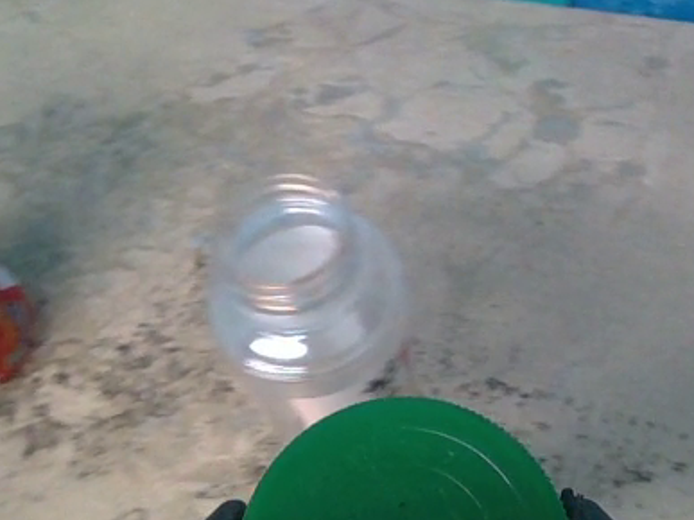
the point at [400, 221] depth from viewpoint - 35.5 cm
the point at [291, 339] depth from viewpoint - 18.3 cm
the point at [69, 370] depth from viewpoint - 33.4 cm
